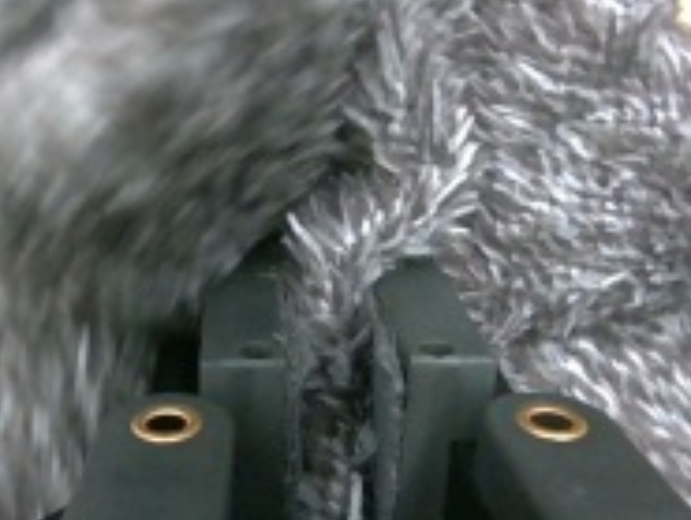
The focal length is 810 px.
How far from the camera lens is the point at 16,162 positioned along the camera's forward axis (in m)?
0.093

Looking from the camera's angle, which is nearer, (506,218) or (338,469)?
(338,469)

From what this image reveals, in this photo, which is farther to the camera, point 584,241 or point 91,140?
point 584,241

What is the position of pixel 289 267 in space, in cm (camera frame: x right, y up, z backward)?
(-0.7, -0.1, -10.3)

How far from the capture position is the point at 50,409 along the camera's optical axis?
0.093 metres

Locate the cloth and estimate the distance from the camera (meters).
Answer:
(618, 211), 0.123 meters

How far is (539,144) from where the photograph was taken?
11.9 centimetres

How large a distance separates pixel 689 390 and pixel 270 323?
0.066 m

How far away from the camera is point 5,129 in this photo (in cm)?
9.2

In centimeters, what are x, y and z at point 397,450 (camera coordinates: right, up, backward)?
(0.5, -2.0, -8.6)

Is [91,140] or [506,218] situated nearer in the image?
[91,140]

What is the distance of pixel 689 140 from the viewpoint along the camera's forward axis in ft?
0.431

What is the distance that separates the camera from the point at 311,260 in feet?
0.337

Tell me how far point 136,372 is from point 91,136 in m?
0.029

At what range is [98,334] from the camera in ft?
0.322

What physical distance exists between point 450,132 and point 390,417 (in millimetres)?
43

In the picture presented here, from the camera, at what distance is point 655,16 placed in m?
0.131
